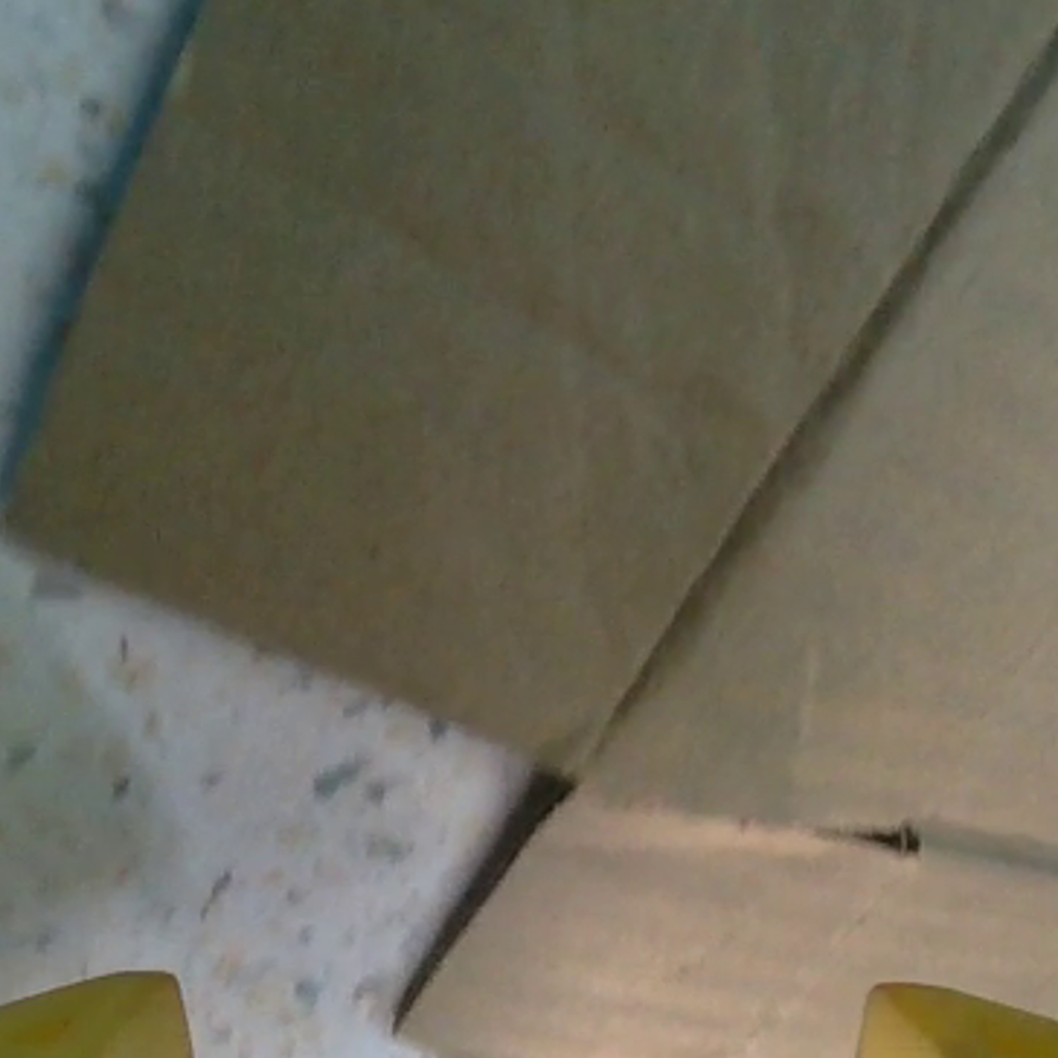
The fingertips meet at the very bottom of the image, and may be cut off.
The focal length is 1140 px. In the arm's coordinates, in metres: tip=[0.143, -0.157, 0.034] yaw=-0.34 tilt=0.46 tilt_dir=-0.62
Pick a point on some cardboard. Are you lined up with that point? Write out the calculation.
Cardboard: at (710, 408)
Going straight down, the gripper lands at: (412, 843)
Gap right in the picture: about 0.030 m
Gap up in the picture: about 0.040 m
Picture right, in the arm's axes = (cos(yaw), sin(yaw)) = (cos(-0.34), sin(-0.34)) = (0.943, -0.333)
Picture up, in the arm's axes = (-sin(yaw), cos(yaw)) = (0.333, 0.943)
Move = gap right * picture right + gap up * picture up = 0.030 * (0.943, -0.333) + 0.040 * (0.333, 0.943) = (0.042, 0.028) m
Target = tip + move = (0.143, -0.157) + (0.042, 0.028) = (0.185, -0.129) m
Distance to move = sqrt(0.042^2 + 0.028^2) = 0.050 m
Lined up (within 0.02 m)? 0.050 >= 0.02, so no
